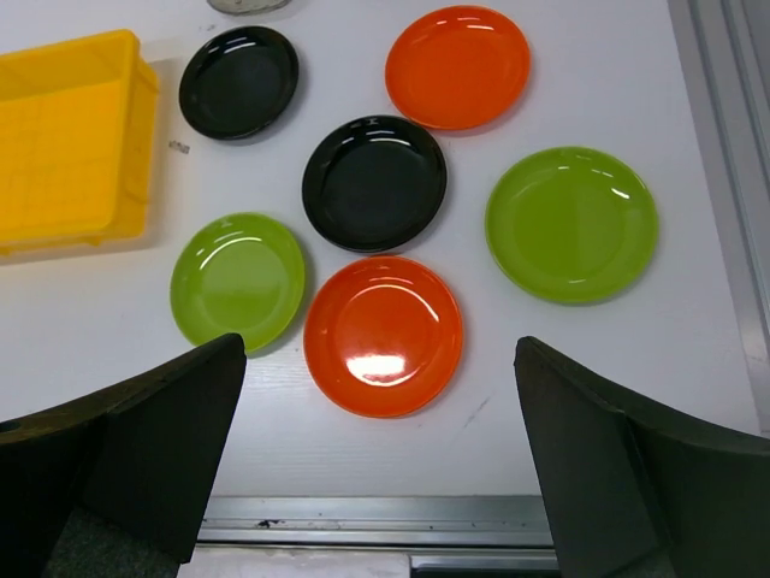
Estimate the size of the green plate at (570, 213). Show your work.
Actual span ≈ 15.1 cm
Opposite edges: (486, 225), (657, 225)
Apparent span = 657 − 486 = 171 px
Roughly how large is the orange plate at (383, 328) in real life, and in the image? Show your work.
Actual span ≈ 15.0 cm
Opposite edges: (383, 257), (383, 417)
Apparent span = 417 − 257 = 160 px
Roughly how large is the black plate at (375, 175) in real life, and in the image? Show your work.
Actual span ≈ 14.8 cm
Opposite edges: (303, 183), (445, 183)
Apparent span = 445 − 303 = 142 px
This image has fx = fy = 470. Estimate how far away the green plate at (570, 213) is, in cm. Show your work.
Distance from the camera = focal length × actual span / apparent span = 470 × 15.1 / 171 = 41.5 cm
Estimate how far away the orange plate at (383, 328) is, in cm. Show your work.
Distance from the camera = focal length × actual span / apparent span = 470 × 15.0 / 160 = 44.1 cm
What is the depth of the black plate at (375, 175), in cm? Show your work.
Distance from the camera = focal length × actual span / apparent span = 470 × 14.8 / 142 = 49.0 cm
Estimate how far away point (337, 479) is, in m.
0.431
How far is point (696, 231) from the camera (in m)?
0.423
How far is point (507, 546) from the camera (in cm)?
39.3
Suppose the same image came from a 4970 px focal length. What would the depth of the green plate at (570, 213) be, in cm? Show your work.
Distance from the camera = focal length × actual span / apparent span = 4970 × 15.1 / 171 = 438.9 cm
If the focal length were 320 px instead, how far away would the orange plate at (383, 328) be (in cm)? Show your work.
Distance from the camera = focal length × actual span / apparent span = 320 × 15.0 / 160 = 30.0 cm
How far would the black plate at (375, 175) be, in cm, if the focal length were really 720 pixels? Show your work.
Distance from the camera = focal length × actual span / apparent span = 720 × 14.8 / 142 = 75.0 cm
